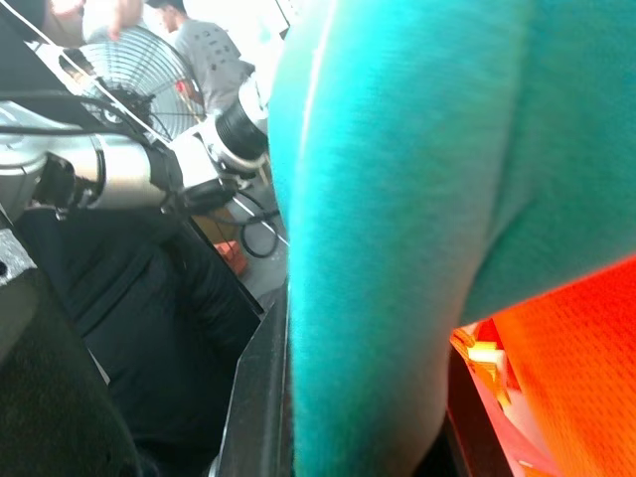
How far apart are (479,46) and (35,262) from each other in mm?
230

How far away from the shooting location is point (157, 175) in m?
0.35

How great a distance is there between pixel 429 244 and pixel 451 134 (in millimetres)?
14

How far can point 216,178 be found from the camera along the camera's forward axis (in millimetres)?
365

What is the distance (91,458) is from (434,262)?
0.767ft

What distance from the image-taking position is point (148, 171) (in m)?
0.34

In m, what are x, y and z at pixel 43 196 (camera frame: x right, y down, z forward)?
(-0.191, -0.030, 0.275)

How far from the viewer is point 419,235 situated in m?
0.05

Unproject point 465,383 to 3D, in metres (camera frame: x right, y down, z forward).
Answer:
(0.027, 0.026, 0.069)

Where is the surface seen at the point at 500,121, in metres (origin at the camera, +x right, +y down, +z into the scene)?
(0.023, -0.014, 0.047)

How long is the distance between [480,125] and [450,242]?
15mm

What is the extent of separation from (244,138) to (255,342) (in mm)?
304

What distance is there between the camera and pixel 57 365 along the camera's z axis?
0.20 metres

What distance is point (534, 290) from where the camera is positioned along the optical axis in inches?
2.54

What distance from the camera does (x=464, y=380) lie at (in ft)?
0.23

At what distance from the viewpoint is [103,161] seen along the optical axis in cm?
31.5

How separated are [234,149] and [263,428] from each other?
32.5cm

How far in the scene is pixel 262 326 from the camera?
2.93 inches
